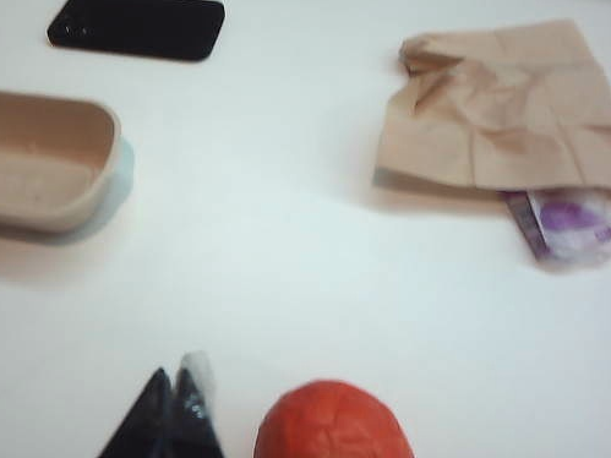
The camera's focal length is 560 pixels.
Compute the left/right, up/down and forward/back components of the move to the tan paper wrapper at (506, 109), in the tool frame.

211 mm right / 104 mm down / 321 mm forward

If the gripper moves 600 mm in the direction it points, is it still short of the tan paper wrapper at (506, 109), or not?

nope

